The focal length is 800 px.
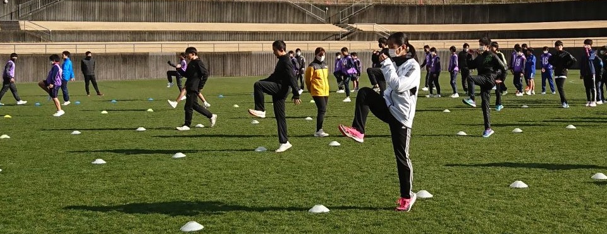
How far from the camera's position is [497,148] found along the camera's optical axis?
13018mm

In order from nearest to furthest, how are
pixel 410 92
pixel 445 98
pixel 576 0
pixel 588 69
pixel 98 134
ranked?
1. pixel 410 92
2. pixel 98 134
3. pixel 588 69
4. pixel 445 98
5. pixel 576 0

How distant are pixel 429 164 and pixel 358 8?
54896 mm

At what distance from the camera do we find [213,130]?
16.5m

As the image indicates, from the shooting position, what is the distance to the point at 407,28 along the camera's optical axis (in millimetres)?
61508

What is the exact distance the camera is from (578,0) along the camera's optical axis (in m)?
64.8

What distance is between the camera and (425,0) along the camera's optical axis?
223 ft

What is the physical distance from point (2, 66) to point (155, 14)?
18.2 m

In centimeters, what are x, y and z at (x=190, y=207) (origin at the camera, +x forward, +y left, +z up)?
(844, 118, -95)

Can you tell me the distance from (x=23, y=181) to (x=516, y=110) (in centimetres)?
1406

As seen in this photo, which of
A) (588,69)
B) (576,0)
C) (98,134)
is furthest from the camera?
(576,0)

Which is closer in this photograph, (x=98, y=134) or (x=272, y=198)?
(x=272, y=198)

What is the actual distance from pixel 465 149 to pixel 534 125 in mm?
4627

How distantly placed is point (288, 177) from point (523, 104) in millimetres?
14212

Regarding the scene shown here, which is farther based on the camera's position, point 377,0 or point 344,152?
point 377,0

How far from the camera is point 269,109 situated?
22.3 meters

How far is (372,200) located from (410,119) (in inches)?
46.6

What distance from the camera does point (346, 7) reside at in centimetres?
6486

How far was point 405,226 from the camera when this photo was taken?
293 inches

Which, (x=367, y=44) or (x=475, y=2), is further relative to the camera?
(x=475, y=2)

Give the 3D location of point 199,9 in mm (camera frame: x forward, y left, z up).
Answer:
(59737, 7735, 7975)

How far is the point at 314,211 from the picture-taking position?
807cm

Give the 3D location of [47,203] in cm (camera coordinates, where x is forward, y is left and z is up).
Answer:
(880, 277, -93)
